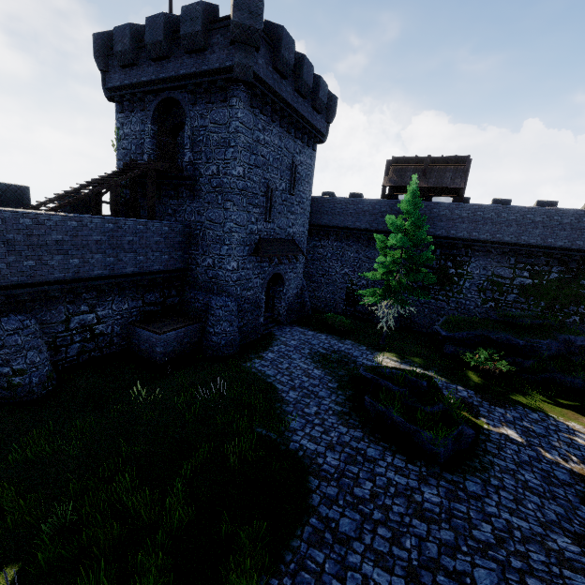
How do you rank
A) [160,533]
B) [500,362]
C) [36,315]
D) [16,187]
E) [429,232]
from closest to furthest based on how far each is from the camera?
1. [160,533]
2. [36,315]
3. [16,187]
4. [500,362]
5. [429,232]

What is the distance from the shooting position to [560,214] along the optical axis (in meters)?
20.3

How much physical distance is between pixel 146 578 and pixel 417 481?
694cm

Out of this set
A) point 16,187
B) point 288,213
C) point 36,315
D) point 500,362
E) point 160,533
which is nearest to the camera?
point 160,533

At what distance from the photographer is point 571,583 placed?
5757mm

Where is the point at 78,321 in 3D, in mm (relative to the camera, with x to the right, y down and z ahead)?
(-9504, 1280, 13258)

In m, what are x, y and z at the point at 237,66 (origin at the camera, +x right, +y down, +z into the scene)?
(-2.54, -10.52, 14.02)

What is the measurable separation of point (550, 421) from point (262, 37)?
21.9 m

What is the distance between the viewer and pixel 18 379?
10.6 metres

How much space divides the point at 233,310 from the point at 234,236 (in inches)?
160

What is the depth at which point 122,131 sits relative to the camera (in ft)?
61.8

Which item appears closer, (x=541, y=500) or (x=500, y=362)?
(x=541, y=500)

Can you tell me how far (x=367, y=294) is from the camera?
60.1ft

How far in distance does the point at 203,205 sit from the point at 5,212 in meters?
8.43

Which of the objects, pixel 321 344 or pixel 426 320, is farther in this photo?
pixel 426 320

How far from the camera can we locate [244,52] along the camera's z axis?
45.7 feet

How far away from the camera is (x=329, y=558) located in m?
6.47

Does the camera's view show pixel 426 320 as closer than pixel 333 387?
No

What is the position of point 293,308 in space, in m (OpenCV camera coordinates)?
(0.13, 1.36, 24.41)

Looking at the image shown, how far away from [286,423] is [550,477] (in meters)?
8.60

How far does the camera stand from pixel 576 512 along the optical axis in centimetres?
828

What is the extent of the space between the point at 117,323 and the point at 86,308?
1776mm

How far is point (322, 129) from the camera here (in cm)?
2224
